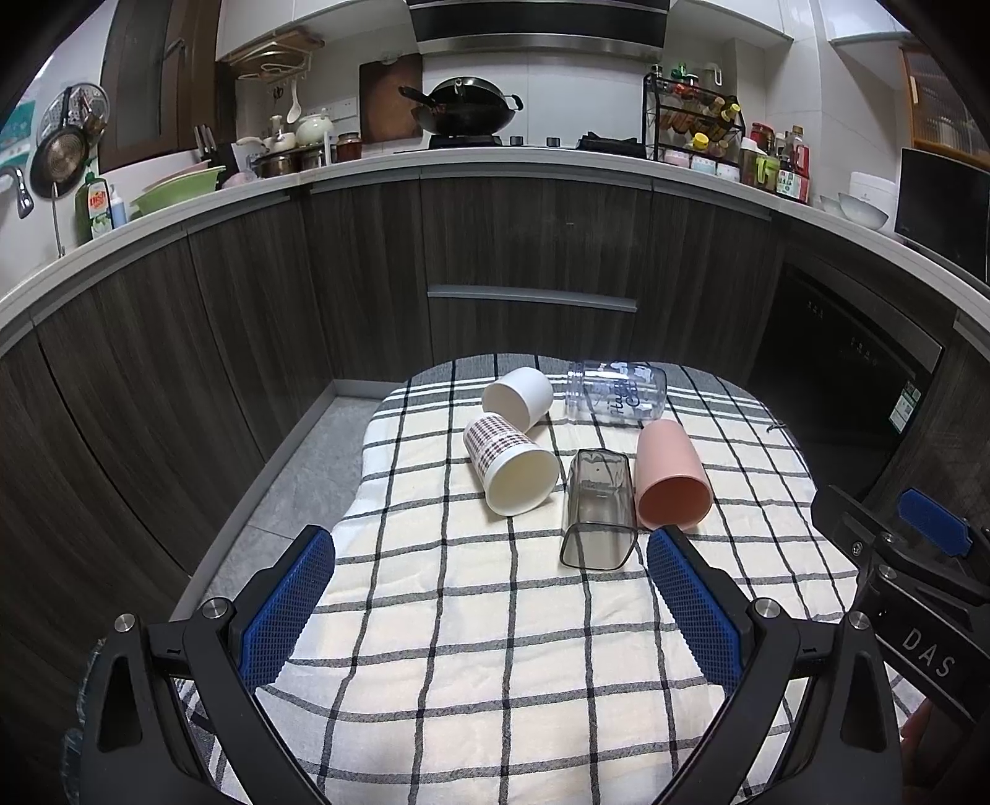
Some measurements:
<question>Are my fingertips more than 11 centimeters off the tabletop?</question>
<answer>Yep</answer>
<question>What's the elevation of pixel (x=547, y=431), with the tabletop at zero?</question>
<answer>Around 0.0 centimeters</answer>
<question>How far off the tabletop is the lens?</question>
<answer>Around 29.1 centimeters</answer>
